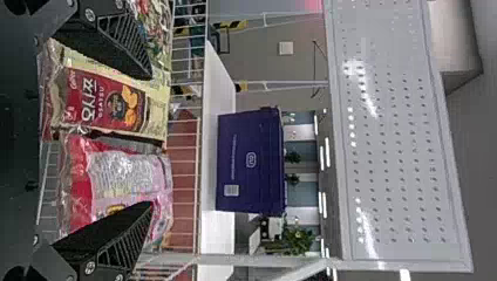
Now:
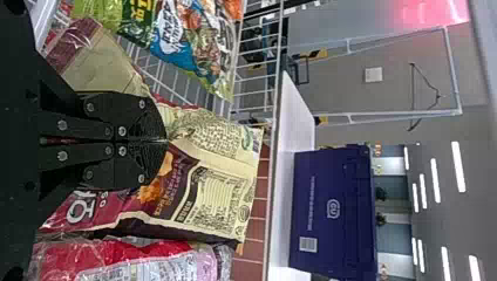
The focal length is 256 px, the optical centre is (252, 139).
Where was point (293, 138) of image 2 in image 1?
[217, 103]
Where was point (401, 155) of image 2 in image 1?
[312, 122]
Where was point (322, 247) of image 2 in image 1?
[243, 191]
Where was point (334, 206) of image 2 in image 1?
[252, 158]
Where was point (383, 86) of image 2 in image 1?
[294, 58]
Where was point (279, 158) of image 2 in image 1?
[205, 120]
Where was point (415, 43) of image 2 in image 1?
[318, 23]
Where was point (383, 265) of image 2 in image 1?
[296, 216]
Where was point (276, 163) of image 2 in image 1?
[202, 124]
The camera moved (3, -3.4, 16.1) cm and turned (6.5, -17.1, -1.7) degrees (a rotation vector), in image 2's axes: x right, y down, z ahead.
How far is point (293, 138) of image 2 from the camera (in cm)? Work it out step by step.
Same point in image 1: (217, 103)
Lens distortion: small
Without the rotation = (217, 103) rotated by (-6.5, 17.1, 1.7) degrees = (295, 133)
Disparity in y = 133 - 138 = -5 px, too small to triangulate
Estimated depth ≈ 119.8 cm
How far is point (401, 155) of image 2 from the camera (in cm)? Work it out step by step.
Same point in image 1: (312, 122)
Lens distortion: small
Without the rotation = (312, 122) rotated by (-6.5, 17.1, 1.7) degrees = (402, 154)
Disparity in x = 402 - 401 = 1 px, too small to triangulate
Estimated depth ≈ 708.8 cm
